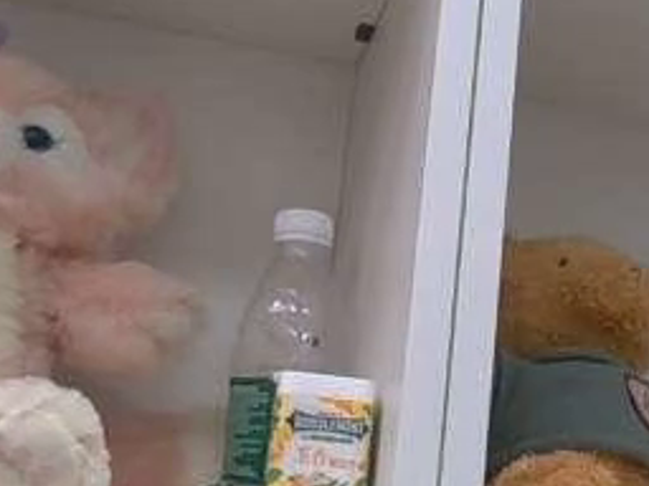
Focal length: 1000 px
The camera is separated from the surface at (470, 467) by 15.5 inches.
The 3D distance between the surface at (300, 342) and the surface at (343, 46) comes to 9.5 inches.
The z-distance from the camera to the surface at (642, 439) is 20.6 inches.
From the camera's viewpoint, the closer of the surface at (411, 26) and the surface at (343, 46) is the surface at (411, 26).
